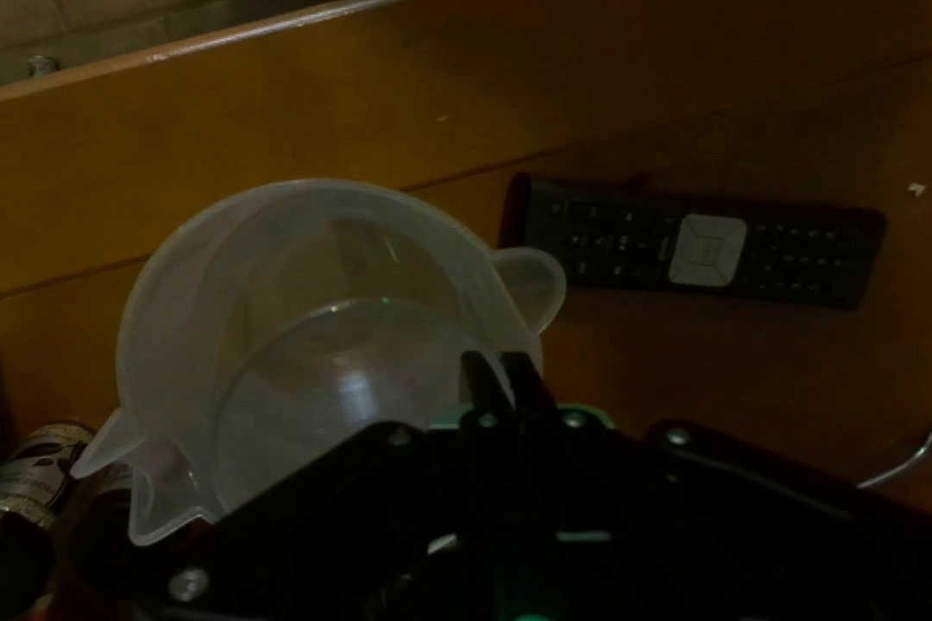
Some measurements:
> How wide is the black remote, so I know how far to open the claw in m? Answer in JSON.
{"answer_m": 0.044}
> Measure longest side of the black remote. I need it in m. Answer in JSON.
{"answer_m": 0.186}
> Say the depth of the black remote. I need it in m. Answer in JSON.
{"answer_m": 0.297}
